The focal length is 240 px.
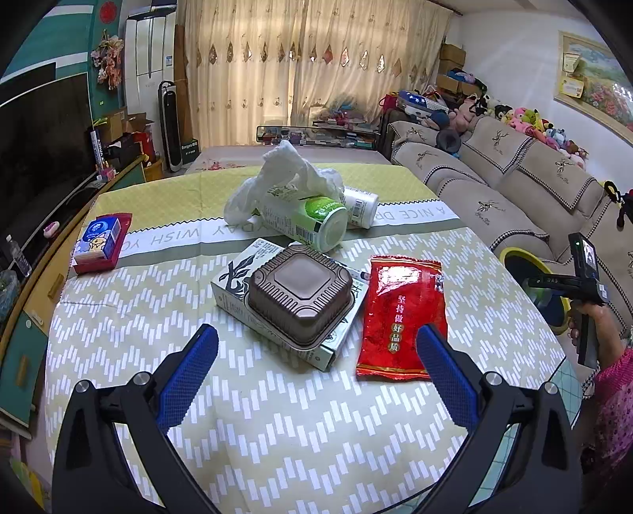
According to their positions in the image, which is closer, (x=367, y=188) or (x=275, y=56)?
(x=367, y=188)

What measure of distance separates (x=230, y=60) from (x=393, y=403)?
113.44 inches

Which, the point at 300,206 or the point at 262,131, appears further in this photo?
the point at 262,131

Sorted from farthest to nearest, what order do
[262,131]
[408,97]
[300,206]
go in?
[262,131], [408,97], [300,206]

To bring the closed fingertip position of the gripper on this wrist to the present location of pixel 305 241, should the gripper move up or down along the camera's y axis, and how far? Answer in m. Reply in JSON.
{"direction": "up", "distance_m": 0.055}

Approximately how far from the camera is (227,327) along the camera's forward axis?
19.3 centimetres

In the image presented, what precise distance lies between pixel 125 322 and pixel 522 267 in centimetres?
72.0

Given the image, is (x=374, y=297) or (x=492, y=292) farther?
(x=492, y=292)

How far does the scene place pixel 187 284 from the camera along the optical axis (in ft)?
0.721

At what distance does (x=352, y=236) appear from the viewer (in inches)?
11.82

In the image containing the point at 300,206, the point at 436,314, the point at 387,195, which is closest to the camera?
the point at 436,314

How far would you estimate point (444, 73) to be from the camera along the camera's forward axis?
1.799 meters

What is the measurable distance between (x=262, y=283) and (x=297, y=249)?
0.042m

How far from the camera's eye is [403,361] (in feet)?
0.574

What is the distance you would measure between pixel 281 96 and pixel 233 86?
550mm

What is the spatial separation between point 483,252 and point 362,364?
281mm

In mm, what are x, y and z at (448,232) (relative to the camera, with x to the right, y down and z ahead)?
(206, -43, 334)

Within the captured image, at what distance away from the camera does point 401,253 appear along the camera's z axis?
287 millimetres

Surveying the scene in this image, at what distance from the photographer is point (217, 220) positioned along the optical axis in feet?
0.982

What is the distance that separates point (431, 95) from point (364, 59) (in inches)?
32.64

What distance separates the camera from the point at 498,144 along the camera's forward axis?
1.353m

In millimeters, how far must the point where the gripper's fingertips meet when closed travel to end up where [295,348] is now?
37

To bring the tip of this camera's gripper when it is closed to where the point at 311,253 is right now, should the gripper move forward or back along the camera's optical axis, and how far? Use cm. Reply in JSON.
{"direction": "forward", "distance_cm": 5.3}

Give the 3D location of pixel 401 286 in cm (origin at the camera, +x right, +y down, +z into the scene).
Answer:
(7.2, 2.1, 19.3)

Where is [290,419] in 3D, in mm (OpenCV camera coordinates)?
(-17, 112, 144)

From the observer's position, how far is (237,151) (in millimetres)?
2066

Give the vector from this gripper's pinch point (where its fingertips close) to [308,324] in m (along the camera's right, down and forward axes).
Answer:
(-0.003, 0.004, 0.015)
